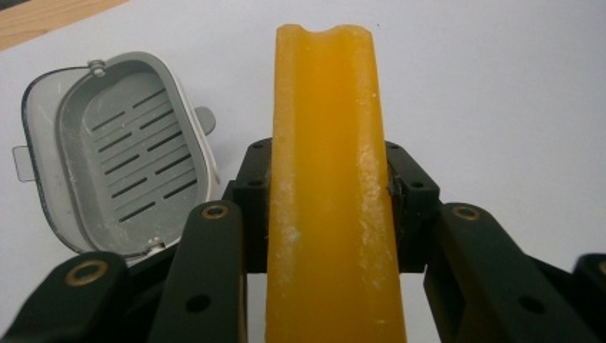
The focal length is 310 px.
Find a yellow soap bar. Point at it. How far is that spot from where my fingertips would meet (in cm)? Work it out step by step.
Where the fingertips would meet: at (316, 158), depth ~ 10.8 cm
Yellow soap bar: at (333, 280), depth ~ 7.3 cm
Forward = object depth - fingertip depth = 7.3 - 10.8 = -3.5 cm
Right of the fingertips ~ 0.3 cm
Down from the fingertips ~ 3.0 cm
Straight-line distance = sqrt(forward**2 + right**2 + down**2) = sqrt((-3.5)**2 + 0.3**2 + 3.0**2) = 4.6 cm
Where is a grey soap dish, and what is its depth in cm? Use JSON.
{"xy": [123, 172], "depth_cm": 19.0}
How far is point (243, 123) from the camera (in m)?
0.24
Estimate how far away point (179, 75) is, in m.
0.24
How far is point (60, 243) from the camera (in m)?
0.20
